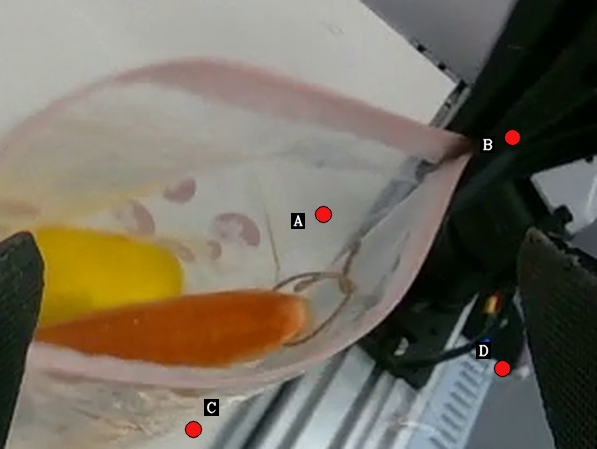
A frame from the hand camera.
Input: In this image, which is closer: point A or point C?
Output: point C
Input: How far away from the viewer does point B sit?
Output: roughly 27.0 cm
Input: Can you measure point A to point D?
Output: roughly 19.1 cm
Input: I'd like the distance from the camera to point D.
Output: roughly 65.6 cm
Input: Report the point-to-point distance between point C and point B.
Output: roughly 32.0 cm
